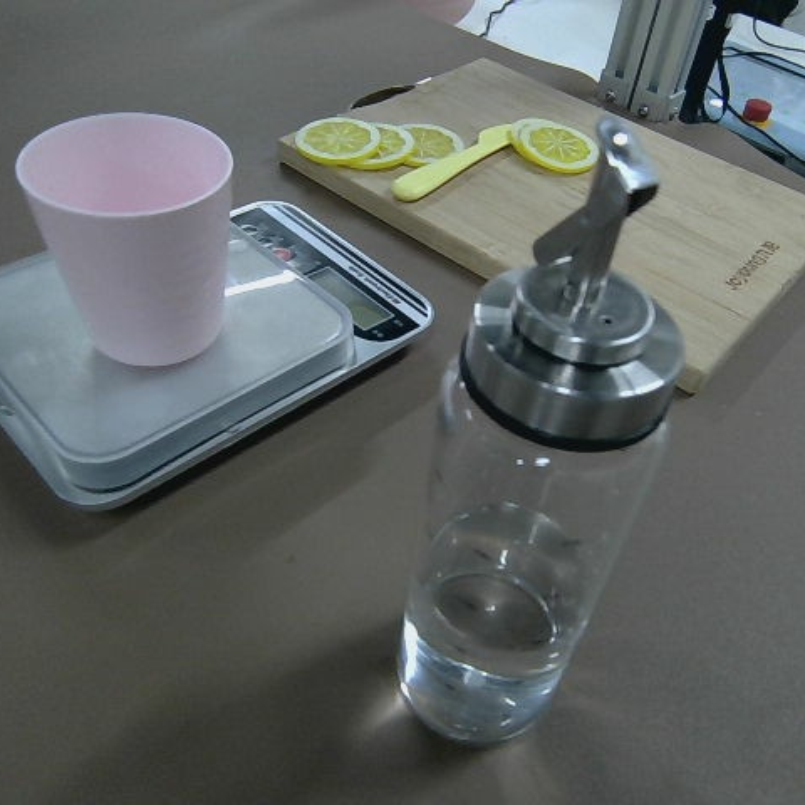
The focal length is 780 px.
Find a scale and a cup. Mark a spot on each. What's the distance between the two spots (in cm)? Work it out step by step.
Scale: at (106, 428), depth: about 31.0 cm
Cup: at (126, 188), depth: about 33.0 cm
Difference across the image: about 10.1 cm
Depth difference = 33.0 - 31.0 = 2.0 cm
Straight-line distance = sqrt(difference across the image^2 + depth difference^2) = sqrt(10.1^2 + 2.0^2) = 10.3 cm
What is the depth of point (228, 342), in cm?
35.2
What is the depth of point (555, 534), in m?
0.196
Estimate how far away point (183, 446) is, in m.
0.322
